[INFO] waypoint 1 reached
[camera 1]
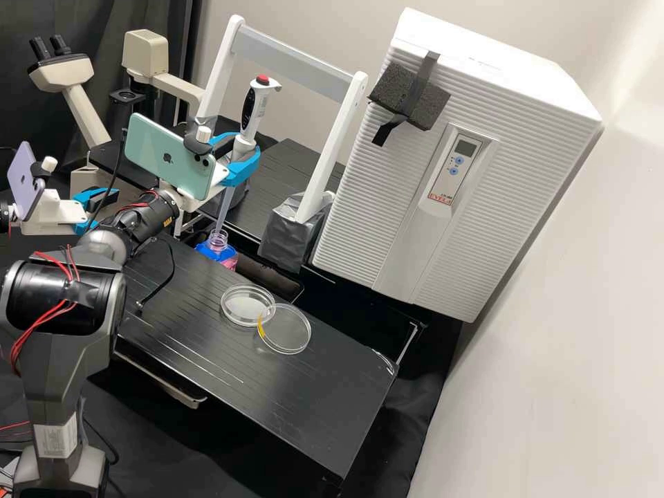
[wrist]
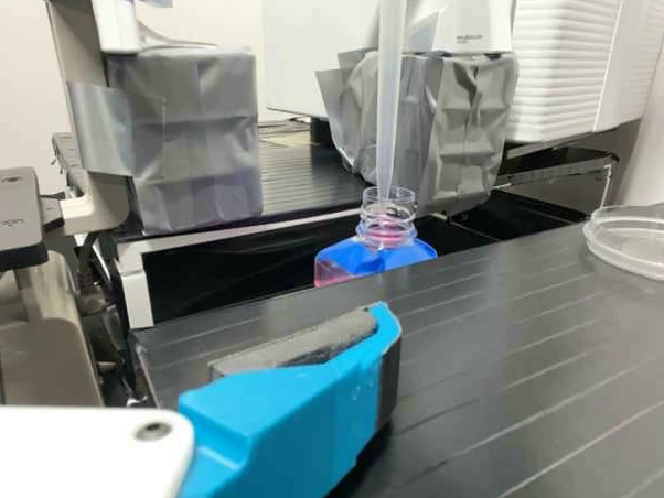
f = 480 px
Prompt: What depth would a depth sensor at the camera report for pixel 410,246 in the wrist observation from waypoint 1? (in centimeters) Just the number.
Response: 31.2

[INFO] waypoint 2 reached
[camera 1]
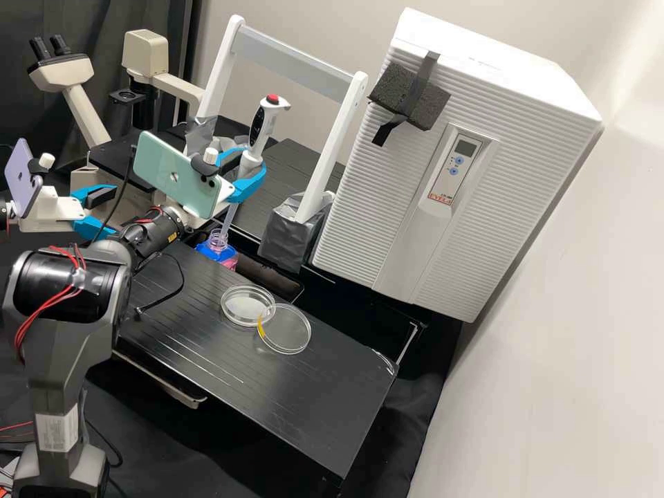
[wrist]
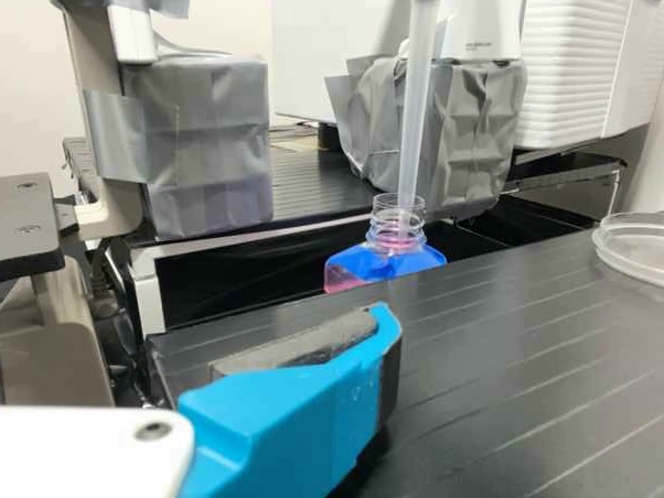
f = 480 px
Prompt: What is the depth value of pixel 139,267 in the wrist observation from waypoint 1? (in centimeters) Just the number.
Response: 32.7

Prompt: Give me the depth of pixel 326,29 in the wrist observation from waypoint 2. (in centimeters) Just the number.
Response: 56.7

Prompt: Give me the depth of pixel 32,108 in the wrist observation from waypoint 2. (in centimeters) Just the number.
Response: 86.3

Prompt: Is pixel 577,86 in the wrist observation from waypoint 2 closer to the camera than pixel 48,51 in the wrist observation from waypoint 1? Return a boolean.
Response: True

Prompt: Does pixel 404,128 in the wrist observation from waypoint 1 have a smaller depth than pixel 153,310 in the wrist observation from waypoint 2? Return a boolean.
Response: False

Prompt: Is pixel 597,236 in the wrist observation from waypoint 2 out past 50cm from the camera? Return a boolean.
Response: False

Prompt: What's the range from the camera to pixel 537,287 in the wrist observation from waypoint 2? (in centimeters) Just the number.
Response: 27.6

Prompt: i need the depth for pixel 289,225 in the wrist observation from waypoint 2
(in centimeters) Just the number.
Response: 37.9

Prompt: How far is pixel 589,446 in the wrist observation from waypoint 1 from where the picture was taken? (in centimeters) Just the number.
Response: 15.8

